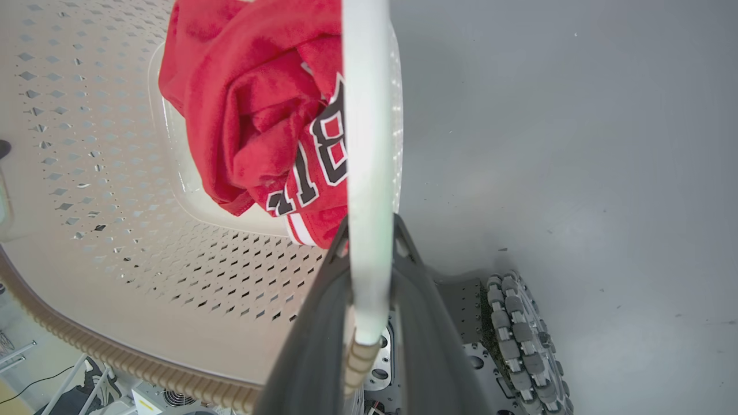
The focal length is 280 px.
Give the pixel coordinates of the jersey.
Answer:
[253,109]

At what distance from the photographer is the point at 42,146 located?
0.221 metres
